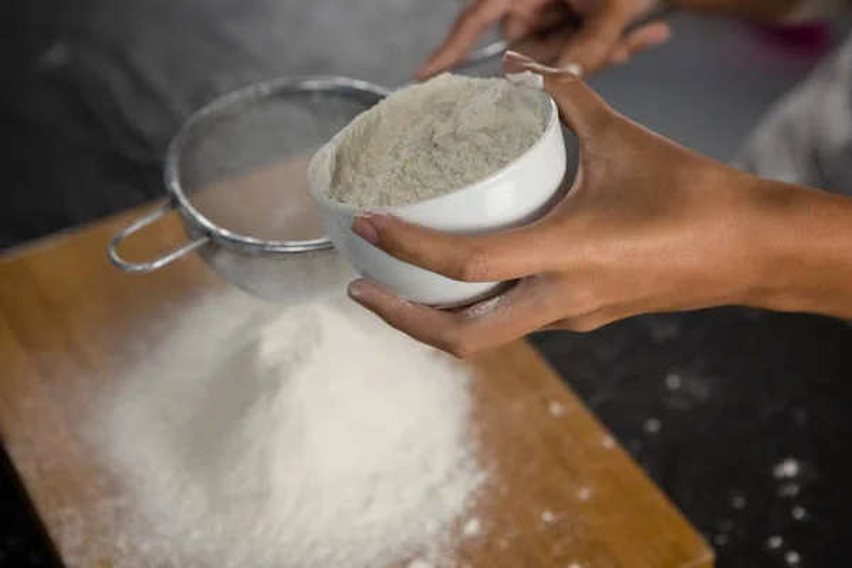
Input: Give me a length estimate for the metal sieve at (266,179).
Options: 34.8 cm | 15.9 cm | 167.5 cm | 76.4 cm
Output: 34.8 cm
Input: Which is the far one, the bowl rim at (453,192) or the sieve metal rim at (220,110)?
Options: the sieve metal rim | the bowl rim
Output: the sieve metal rim
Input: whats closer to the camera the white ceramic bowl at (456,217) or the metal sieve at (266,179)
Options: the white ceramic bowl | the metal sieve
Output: the white ceramic bowl
